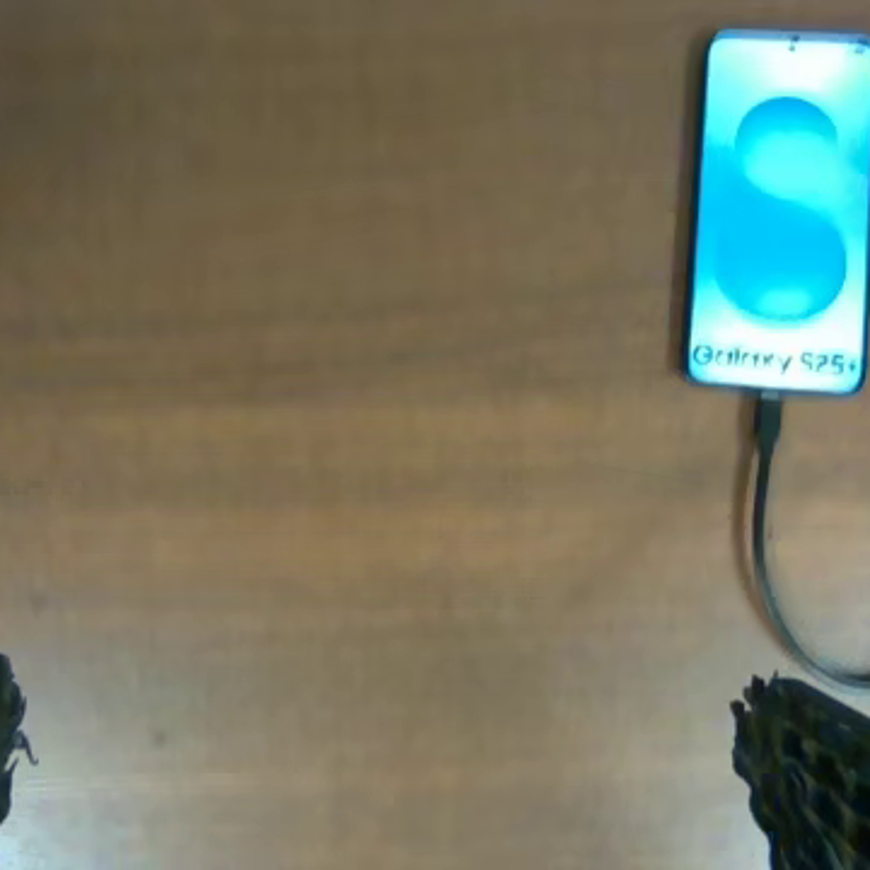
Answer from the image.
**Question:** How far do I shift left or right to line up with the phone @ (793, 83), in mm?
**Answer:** Approximately 175 mm to the right.

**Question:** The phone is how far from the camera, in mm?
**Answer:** 342 mm, roughly.

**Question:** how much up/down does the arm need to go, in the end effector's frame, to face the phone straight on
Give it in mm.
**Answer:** Shift 61 mm up to line up.

